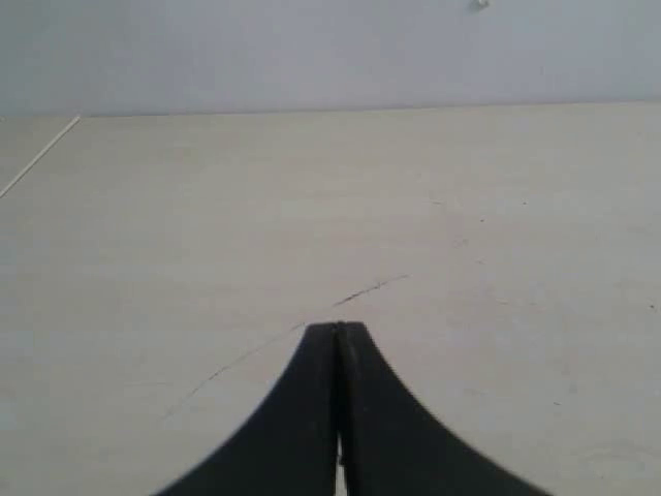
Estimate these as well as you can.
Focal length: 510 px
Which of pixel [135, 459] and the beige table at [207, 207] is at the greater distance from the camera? The beige table at [207, 207].
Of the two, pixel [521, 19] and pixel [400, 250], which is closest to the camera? Pixel [400, 250].
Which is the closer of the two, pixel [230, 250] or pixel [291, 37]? Pixel [230, 250].
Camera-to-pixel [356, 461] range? ~2.6 in.
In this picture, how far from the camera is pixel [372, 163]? ~21.7 in.
